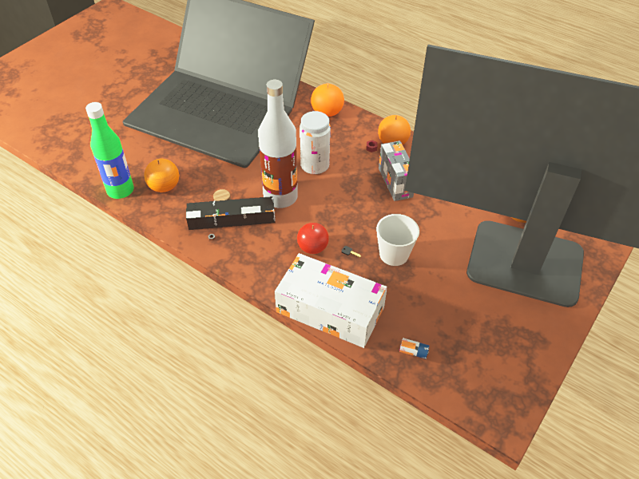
| the box seen at (331, 299) camera distance | 1.19 metres |
| the box seen at (331, 299) distance from the cup seen at (396, 235) | 0.24 metres |
| the jar seen at (315, 142) depth from viewpoint | 1.42 metres |
| 3D dist the surface at (273, 69) to the jar seen at (315, 142) | 0.32 metres |
| depth at the cup seen at (396, 235) | 1.35 metres |
| lens-to-surface at (549, 462) distance | 1.69 metres |
| Euclidean distance the surface at (440, 206) to the surface at (549, 462) | 0.77 metres |
| camera-to-surface at (440, 206) distance | 1.44 metres |
